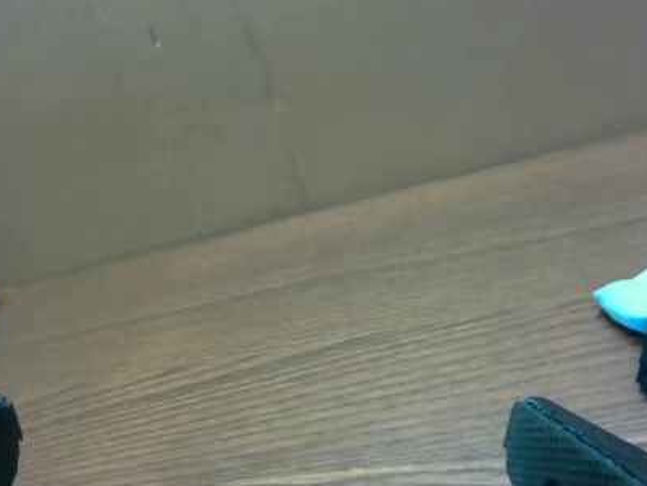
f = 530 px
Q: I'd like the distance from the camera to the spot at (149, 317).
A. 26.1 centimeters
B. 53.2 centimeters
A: B
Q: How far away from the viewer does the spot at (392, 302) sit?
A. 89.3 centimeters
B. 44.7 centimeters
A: B
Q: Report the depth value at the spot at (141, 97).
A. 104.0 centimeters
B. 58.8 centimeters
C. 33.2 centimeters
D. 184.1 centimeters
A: B
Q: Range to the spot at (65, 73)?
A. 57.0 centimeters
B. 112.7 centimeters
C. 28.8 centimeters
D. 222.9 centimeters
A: A
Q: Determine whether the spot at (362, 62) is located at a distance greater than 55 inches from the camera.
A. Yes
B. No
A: B
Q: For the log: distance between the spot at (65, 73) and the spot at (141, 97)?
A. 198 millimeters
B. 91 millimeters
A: B
